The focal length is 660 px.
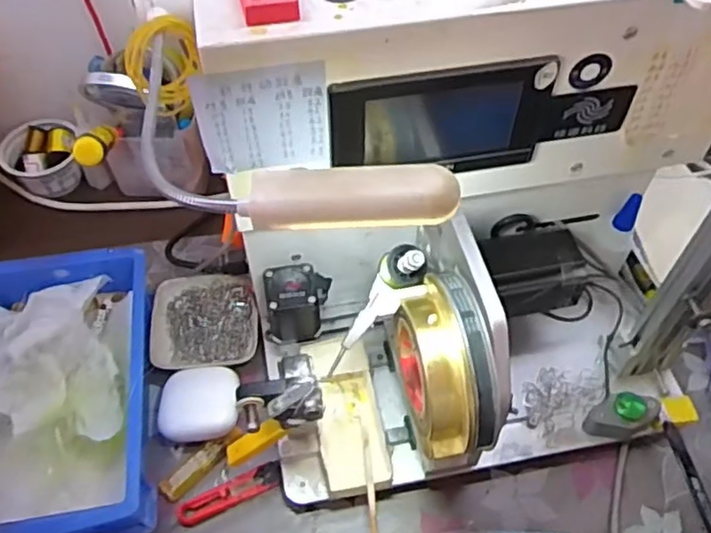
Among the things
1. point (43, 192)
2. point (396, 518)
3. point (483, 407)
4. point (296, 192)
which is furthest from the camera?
point (43, 192)

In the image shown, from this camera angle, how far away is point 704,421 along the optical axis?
0.590m

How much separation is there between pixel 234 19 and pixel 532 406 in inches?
15.75

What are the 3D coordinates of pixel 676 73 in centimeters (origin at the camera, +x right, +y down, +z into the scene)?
(20.3, -12.2, 41.8)

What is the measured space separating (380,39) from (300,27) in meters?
0.043

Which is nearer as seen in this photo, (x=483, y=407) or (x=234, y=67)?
(x=234, y=67)

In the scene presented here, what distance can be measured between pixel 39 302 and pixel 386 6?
1.434 ft

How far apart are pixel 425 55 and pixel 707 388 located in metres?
0.435

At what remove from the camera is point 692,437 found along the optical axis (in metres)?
0.582

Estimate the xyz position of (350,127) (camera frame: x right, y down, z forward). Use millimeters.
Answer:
(-3, -84, 397)

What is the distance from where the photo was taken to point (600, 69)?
40.3 cm

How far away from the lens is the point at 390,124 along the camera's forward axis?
50.7 centimetres

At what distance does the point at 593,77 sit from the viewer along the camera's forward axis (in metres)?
0.406

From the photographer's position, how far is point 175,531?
54.1 cm

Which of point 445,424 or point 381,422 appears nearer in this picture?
point 445,424

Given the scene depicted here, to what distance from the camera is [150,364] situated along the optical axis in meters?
0.600

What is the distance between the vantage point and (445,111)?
0.714m

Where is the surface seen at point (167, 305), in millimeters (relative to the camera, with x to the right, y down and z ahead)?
(-185, 38, 649)

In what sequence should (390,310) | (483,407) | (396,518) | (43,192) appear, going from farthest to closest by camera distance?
1. (43,192)
2. (396,518)
3. (390,310)
4. (483,407)

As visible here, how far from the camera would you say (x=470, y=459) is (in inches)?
20.57

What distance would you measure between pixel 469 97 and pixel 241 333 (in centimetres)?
35.2

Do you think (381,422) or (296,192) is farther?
(381,422)

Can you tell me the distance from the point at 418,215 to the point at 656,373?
424mm
